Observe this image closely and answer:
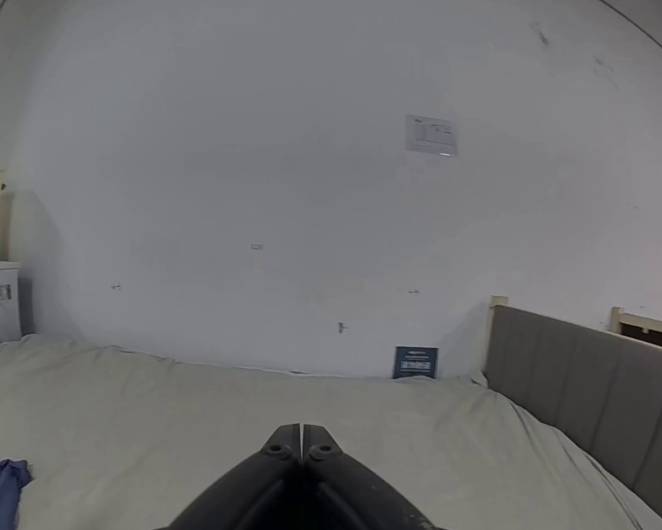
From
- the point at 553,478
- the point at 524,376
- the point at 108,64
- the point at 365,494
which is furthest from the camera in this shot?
the point at 108,64

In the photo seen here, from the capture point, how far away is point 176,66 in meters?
1.169

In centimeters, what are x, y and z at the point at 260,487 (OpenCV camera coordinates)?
(-1.7, 5.6, 6.5)

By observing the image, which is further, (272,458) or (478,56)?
(478,56)

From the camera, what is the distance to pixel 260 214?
1181 millimetres

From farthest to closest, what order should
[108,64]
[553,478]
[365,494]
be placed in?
[108,64] → [553,478] → [365,494]

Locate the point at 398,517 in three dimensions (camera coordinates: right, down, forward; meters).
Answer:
(0.016, 0.054, 0.053)

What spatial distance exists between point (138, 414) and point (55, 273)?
3.585 ft

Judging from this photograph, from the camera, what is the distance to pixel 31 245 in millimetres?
1155

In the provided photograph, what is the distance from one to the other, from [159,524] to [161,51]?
1768 mm

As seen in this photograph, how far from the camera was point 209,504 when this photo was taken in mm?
55

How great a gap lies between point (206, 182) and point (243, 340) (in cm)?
65.1

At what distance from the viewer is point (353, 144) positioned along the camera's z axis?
1.191 metres

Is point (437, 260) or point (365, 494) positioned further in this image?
point (437, 260)

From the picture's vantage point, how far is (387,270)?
119.1 centimetres

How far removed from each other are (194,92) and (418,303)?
1.304 m

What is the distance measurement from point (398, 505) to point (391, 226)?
1174 mm

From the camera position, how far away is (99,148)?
45.76 inches

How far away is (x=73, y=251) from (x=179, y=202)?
24.54 inches

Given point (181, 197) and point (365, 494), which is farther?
point (181, 197)

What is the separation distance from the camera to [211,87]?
117.6 cm

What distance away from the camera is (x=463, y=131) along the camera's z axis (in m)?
1.202

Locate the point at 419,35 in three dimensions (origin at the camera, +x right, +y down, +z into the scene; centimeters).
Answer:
(42.6, -107.9, 119.8)
